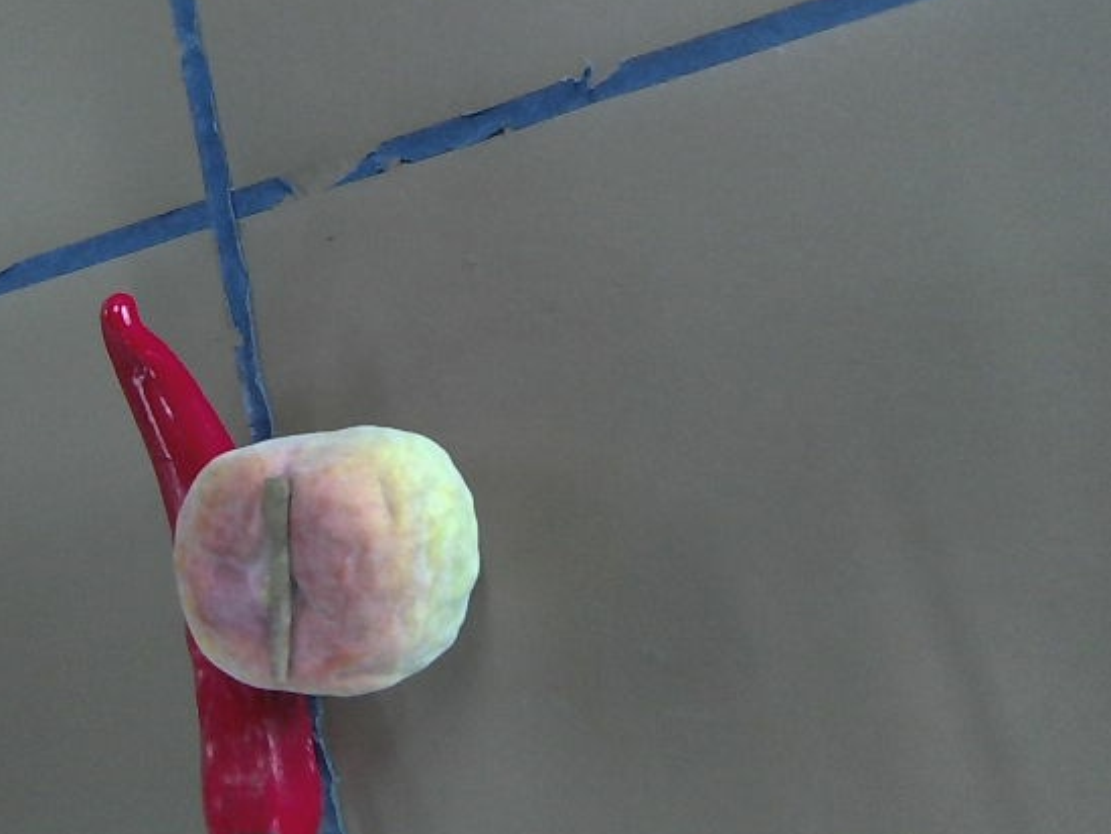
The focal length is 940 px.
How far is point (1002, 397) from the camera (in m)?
0.25
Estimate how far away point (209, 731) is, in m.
0.27
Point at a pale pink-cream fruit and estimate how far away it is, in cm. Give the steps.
Pixel: (381, 503)
Edges: (179, 584), (476, 544)
Apparent size = √((476 - 179)² + (584 - 544)²) = 300 px
Actual size ≈ 7.8 cm
Distance from the camera = focal length · actual size / apparent size = 940 · 7.8 / 300 = 24.4 cm
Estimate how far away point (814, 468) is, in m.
0.26
